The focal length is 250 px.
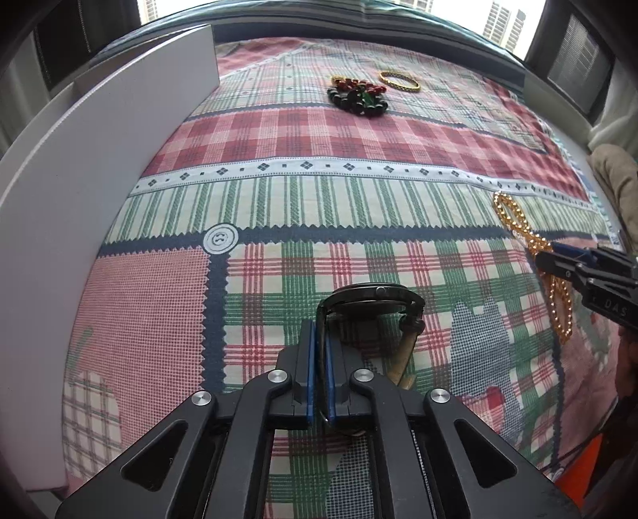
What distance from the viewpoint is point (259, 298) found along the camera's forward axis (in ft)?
0.430

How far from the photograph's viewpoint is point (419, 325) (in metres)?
0.111

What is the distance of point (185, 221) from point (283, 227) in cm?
7.0

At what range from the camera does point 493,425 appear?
0.098m

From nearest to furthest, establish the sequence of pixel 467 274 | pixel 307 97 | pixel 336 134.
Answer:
1. pixel 467 274
2. pixel 336 134
3. pixel 307 97

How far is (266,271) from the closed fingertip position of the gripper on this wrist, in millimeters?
42

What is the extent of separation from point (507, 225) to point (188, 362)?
0.256 metres

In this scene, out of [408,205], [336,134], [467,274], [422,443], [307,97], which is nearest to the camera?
[422,443]

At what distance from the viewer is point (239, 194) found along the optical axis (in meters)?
0.162

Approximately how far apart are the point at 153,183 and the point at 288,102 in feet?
0.534

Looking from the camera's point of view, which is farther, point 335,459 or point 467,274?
point 467,274

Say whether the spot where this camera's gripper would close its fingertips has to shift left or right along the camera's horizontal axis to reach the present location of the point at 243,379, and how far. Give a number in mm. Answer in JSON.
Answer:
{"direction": "left", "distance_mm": 36}

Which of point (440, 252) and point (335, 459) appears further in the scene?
point (440, 252)

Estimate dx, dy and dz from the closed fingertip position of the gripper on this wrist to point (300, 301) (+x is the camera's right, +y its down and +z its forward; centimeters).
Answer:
(-0.9, -1.5, 0.1)

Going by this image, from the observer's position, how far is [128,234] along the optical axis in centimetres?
14.4

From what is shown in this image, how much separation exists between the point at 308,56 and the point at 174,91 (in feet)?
0.865

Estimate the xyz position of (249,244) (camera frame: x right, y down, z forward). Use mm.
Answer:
(-41, -12, 145)

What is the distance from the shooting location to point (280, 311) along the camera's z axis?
12.9 centimetres

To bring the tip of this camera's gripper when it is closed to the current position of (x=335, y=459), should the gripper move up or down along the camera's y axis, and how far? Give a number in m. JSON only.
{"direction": "down", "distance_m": 0.062}

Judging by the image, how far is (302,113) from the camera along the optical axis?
0.705ft

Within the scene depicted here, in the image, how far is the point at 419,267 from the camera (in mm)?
146

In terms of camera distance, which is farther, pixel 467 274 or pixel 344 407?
pixel 467 274

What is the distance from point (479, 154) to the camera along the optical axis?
0.214m

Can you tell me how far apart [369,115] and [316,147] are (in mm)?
89

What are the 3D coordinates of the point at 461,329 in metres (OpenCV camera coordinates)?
(0.089, 0.040, 0.129)

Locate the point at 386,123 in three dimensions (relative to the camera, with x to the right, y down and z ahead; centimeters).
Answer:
(7.2, -14.7, 21.9)

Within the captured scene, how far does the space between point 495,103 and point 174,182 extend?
1.876 feet
